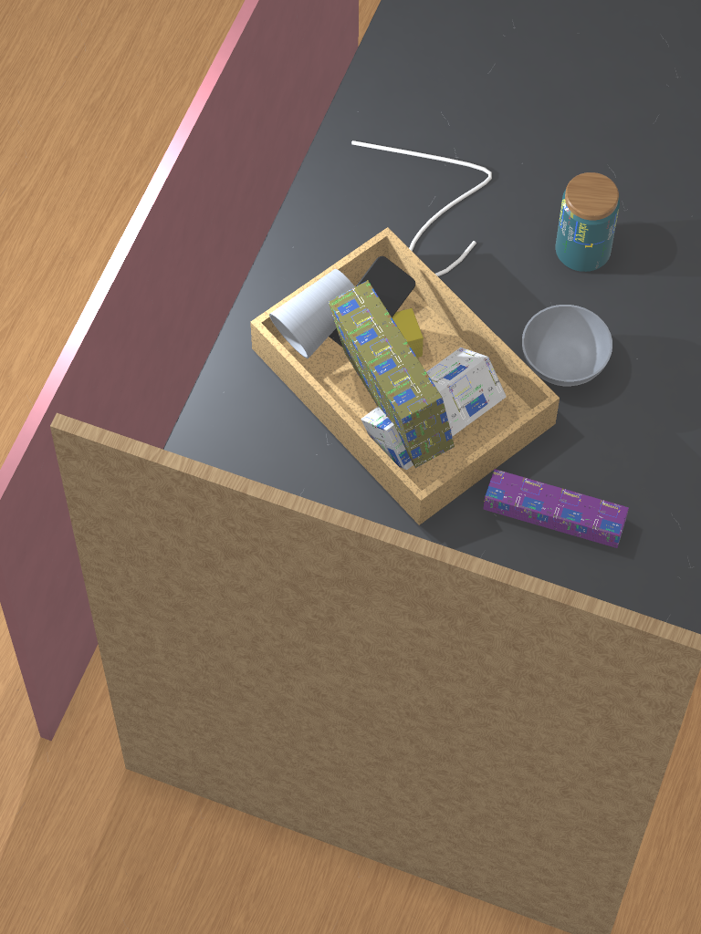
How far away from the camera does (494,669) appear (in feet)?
9.74

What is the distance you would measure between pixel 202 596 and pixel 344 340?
1.449 feet

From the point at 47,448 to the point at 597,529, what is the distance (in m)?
0.79

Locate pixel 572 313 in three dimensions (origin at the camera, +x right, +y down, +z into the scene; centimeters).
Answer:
(32.7, -22.6, 342.8)

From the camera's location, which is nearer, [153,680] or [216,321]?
[153,680]

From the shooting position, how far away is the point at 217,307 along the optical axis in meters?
3.99

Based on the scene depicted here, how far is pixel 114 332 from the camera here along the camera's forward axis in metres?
3.46

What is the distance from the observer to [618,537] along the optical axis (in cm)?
325.9

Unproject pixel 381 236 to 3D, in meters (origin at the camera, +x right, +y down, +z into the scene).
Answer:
(0.045, -0.341, 3.448)

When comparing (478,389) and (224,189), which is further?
(224,189)

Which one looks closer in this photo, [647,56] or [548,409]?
[548,409]

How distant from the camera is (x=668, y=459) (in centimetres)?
335.6

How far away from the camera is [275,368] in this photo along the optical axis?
3.41m

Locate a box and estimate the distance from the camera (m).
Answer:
(392, 373), 3.183 m

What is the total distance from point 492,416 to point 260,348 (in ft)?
1.16

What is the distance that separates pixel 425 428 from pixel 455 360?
0.18 meters

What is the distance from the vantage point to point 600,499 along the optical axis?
3.28 metres

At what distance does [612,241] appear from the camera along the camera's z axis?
3.48 m
